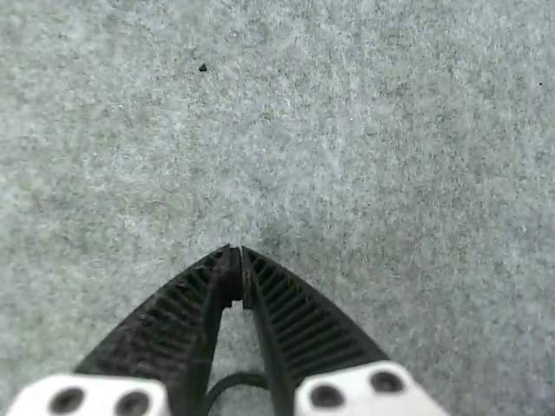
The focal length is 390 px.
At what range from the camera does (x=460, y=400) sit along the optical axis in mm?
138

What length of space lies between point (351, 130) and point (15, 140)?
0.125 metres

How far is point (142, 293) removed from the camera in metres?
0.137

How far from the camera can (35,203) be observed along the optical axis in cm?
14.0

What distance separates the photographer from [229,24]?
0.159 metres

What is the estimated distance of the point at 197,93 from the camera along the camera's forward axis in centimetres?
15.3

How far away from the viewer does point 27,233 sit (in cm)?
13.8

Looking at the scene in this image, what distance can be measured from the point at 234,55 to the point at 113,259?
9.0 centimetres

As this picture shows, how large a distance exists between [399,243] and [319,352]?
2.82 inches

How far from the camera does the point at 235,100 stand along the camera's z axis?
0.502ft

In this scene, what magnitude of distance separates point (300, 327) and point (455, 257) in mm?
81

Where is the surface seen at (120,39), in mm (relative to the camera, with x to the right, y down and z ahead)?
(-60, -64, 155)

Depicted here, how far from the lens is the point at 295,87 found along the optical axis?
15.6 cm

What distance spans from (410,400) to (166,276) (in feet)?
0.299

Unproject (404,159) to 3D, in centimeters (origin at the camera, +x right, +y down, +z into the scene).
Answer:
(5.1, -1.7, 15.3)

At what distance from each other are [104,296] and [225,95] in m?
0.085

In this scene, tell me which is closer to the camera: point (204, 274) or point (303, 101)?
point (204, 274)

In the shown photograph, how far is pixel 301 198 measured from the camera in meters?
0.148

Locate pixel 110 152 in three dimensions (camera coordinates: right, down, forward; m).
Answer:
(-0.060, -0.019, 0.146)

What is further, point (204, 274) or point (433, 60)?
point (433, 60)
